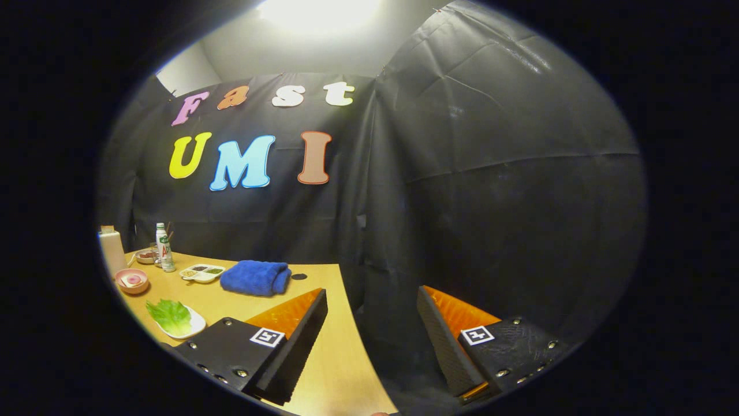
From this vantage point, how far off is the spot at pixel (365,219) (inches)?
27.6 inches
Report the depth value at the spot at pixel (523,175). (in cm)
37.4 centimeters
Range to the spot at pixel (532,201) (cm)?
35.4 centimeters
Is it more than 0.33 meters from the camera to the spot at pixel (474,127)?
yes
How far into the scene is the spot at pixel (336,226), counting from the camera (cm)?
70.8 centimeters
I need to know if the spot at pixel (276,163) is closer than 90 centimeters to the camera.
yes
